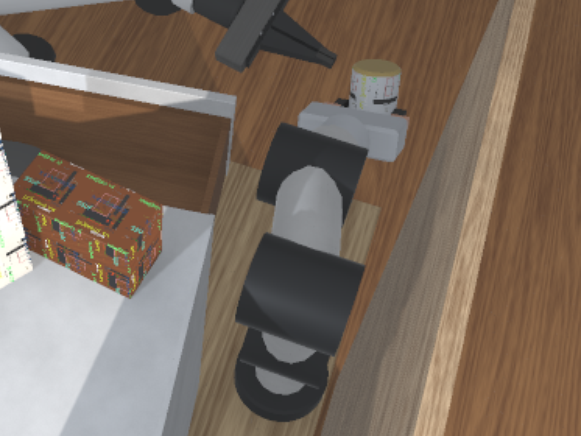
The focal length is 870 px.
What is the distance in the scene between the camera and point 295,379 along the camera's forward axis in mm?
1097

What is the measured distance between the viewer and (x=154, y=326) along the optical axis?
777 millimetres

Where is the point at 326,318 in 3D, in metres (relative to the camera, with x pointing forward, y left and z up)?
(0.842, -0.034, -0.097)

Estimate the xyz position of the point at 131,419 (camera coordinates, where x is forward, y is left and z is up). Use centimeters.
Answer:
(72.5, 13.5, -17.2)

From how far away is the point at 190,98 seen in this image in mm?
952

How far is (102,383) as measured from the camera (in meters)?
0.740

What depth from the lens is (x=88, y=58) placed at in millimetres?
2442

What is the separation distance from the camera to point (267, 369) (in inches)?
43.47

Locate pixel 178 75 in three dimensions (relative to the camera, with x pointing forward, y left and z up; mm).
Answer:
(2447, 317, 403)

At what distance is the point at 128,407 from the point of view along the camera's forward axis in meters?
0.731

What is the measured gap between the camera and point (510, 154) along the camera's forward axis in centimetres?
242.8

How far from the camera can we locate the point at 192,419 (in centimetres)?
117.2
